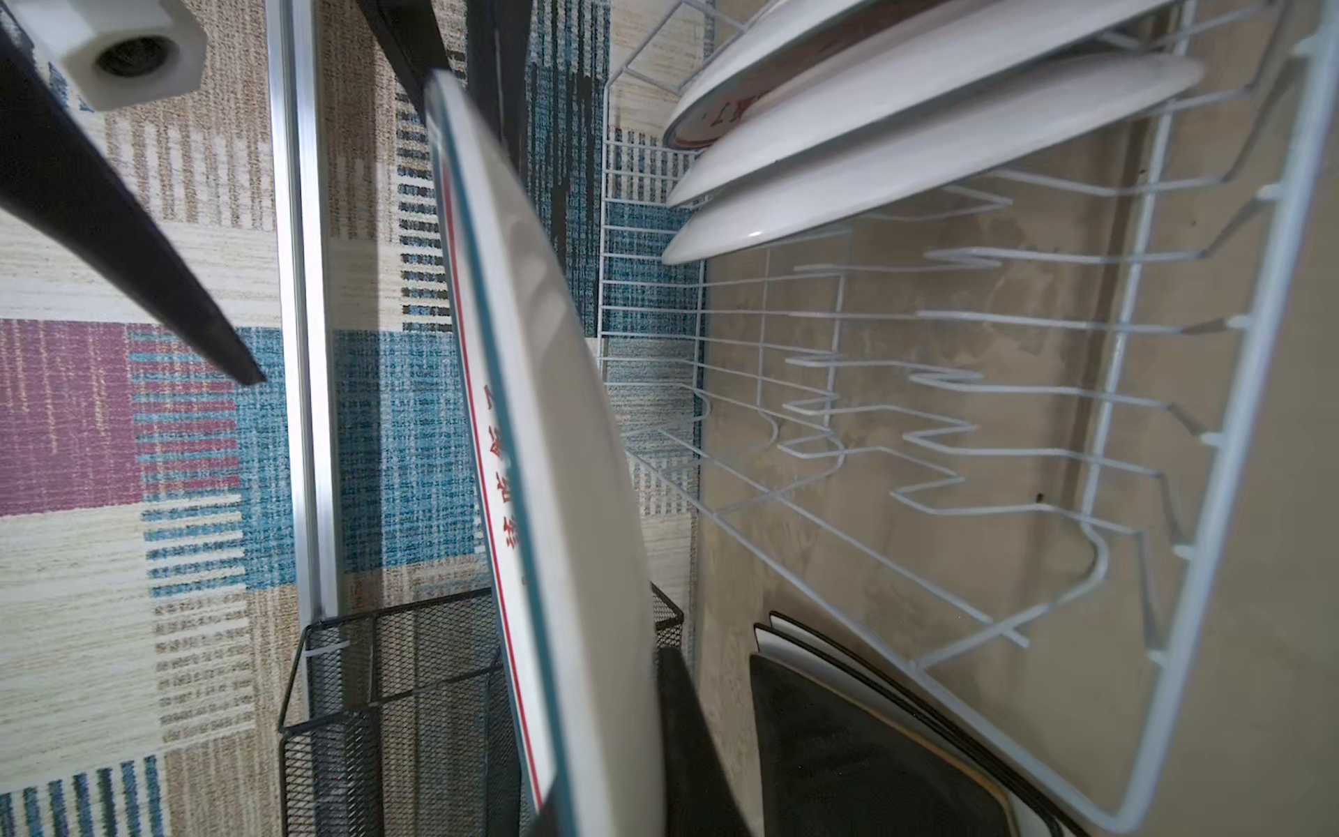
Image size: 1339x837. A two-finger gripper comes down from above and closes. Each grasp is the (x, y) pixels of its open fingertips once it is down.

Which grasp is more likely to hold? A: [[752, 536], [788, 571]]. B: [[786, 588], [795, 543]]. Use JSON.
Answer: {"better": "B", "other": "too_narrow"}

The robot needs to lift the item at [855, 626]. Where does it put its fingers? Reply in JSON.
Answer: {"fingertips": [[770, 582], [779, 530]]}

